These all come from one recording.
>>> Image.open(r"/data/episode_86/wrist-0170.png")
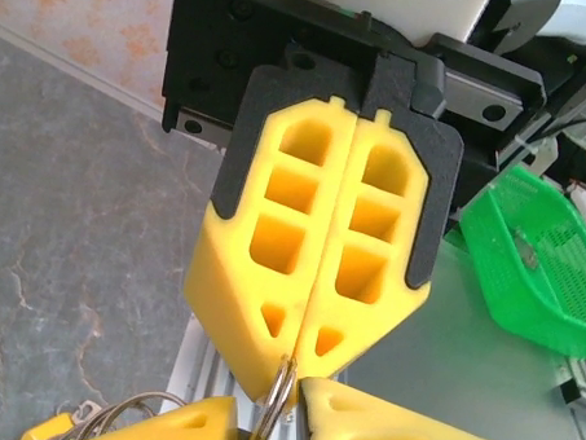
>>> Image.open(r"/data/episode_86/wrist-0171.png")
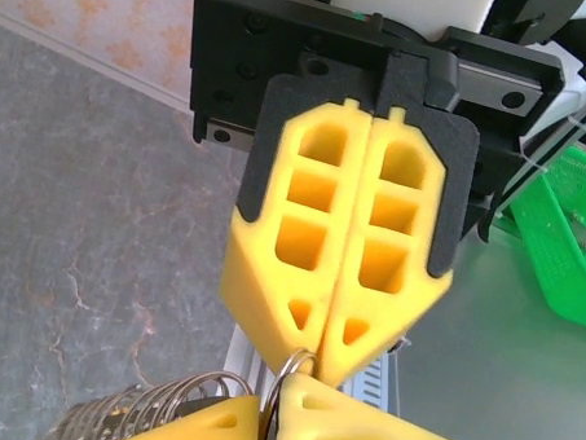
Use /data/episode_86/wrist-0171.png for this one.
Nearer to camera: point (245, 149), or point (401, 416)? point (245, 149)
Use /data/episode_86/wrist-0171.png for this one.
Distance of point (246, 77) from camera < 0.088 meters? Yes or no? no
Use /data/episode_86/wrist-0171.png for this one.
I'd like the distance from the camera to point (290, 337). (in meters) roughly 0.104 meters
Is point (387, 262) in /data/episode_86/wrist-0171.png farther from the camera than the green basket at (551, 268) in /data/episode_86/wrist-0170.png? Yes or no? no
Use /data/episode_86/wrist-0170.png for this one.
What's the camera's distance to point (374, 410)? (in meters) roughly 0.076 meters
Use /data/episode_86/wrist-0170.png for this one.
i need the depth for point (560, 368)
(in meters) roughly 0.792 meters
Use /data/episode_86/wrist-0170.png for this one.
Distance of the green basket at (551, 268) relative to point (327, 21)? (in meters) roughly 0.968 meters
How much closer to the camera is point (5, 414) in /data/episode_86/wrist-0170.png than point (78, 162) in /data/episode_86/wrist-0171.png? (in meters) 0.191 meters
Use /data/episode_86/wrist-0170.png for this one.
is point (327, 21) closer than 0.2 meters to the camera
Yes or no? yes
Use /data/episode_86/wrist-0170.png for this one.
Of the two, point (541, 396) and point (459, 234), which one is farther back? point (459, 234)
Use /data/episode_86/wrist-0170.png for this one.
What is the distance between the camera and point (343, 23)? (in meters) roughly 0.125 meters
